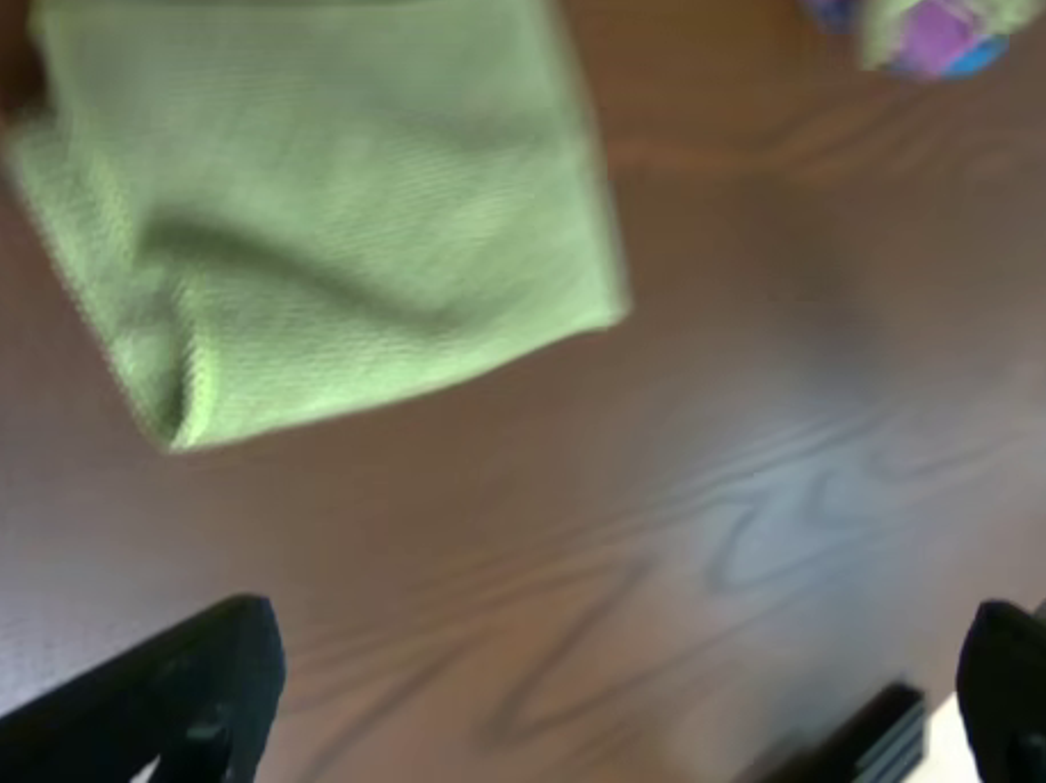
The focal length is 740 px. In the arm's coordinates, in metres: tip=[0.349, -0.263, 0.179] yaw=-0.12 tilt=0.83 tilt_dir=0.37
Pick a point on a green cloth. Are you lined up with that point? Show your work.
Green cloth: at (304, 163)
Spot straight below the gripper: (201, 437)
Gap right in the image: about 0.017 m
Gap up in the image: about 0.079 m
Image right, in the arm's axes = (cos(yaw), sin(yaw)) = (cos(-0.12), sin(-0.12)) = (0.993, -0.120)
Image up, in the arm's axes = (-sin(yaw), cos(yaw)) = (0.120, 0.993)
Move = gap right * image right + gap up * image up = 0.017 * (0.993, -0.120) + 0.079 * (0.120, 0.993) = (0.026, 0.076) m
Target = tip + move = (0.349, -0.263) + (0.026, 0.076) = (0.375, -0.187) m
Distance to move = sqrt(0.026^2 + 0.076^2) = 0.080 m
Lined up (within 0.02 m)? 0.080 >= 0.02, so no
